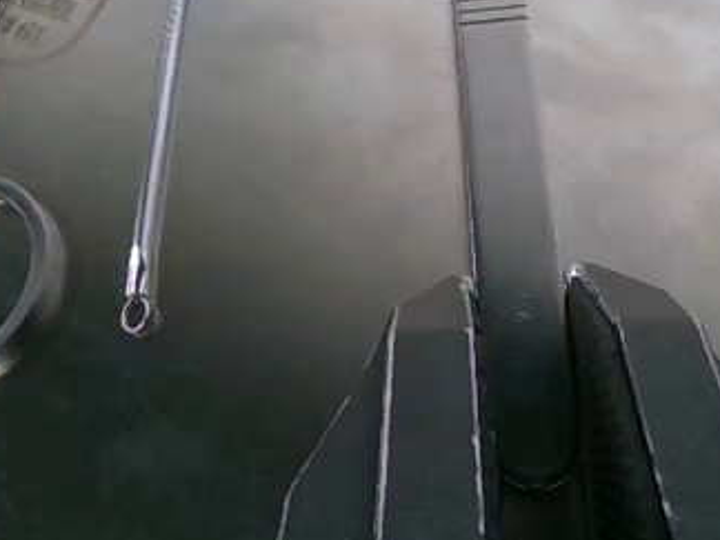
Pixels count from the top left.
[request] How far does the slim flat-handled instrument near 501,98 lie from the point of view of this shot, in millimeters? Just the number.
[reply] 110
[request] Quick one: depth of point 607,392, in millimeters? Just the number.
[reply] 73
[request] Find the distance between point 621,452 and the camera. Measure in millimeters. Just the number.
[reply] 68
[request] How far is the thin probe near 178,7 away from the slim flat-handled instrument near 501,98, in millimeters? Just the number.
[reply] 50
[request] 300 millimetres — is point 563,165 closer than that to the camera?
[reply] Yes.
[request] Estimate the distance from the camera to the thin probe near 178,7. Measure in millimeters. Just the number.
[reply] 127
